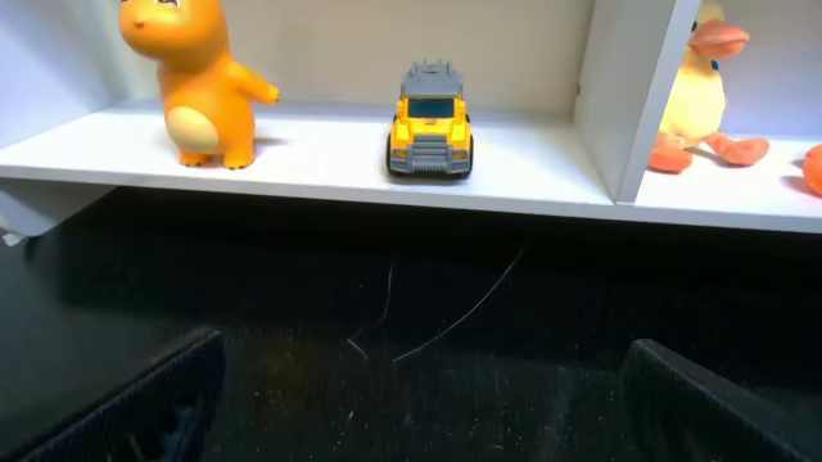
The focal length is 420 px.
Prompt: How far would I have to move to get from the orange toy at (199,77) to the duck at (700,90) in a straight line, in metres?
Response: 0.372 m.

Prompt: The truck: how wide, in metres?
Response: 0.052 m.

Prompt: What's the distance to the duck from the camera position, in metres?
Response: 0.316 m.

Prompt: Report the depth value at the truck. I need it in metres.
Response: 0.283 m.

